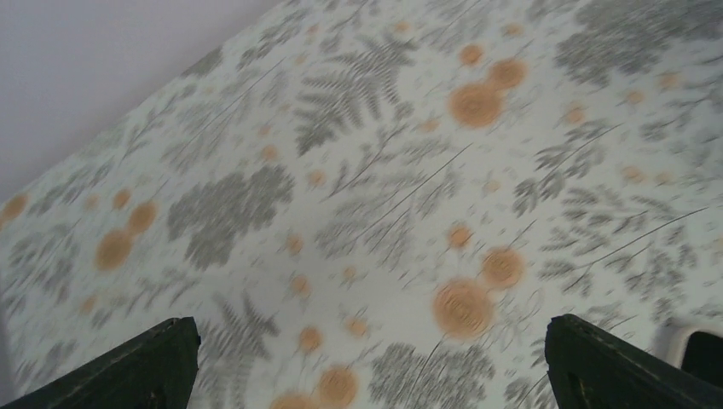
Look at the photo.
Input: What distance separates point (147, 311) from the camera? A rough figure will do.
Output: 32 centimeters
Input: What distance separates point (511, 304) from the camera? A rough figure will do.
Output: 26 centimeters
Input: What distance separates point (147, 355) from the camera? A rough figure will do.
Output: 8 centimeters
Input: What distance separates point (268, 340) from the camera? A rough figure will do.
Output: 29 centimeters
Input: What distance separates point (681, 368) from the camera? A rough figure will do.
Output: 21 centimeters
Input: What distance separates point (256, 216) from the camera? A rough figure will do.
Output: 33 centimeters
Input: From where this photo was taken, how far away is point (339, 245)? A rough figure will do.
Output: 30 centimeters
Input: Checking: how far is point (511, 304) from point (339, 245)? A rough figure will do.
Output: 14 centimeters
